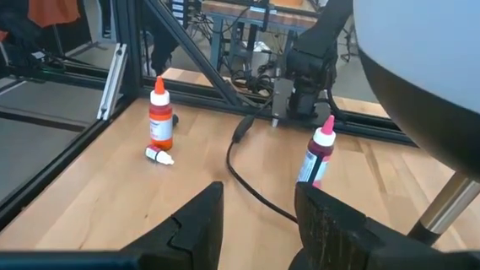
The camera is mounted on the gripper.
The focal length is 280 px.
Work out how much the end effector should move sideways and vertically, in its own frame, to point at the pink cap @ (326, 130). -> To center the pink cap @ (326, 130) on the tool axis, the gripper moves 10.6 cm to the right and 4.6 cm down.
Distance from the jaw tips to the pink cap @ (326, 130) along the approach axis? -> In the pointing direction, the distance still to close between the jaws and the pink cap @ (326, 130) is 25.2 cm.
